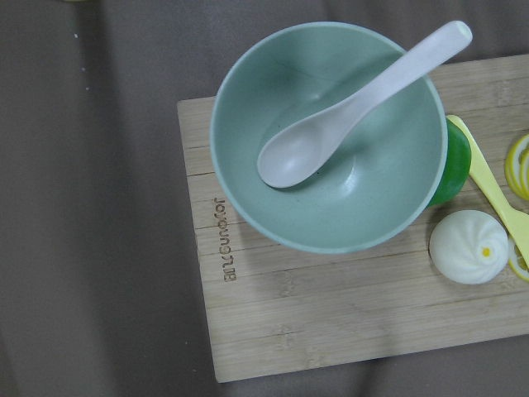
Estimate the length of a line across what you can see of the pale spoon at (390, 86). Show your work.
True size ≈ 15.0 cm
Endpoints: (261, 177), (471, 31)
Size in pixels = sqrt((471 - 261)^2 + (177 - 31)^2) = 256 px
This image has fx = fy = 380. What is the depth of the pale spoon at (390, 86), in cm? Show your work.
Distance from the camera = focal length * true size / size in pixels = 380 * 15.0 / 256 = 22.3 cm
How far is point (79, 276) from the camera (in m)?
0.327
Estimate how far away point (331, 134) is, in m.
0.249
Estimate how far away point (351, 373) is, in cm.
33.0
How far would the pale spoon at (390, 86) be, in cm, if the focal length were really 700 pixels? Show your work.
Distance from the camera = focal length * true size / size in pixels = 700 * 15.0 / 256 = 41.0 cm
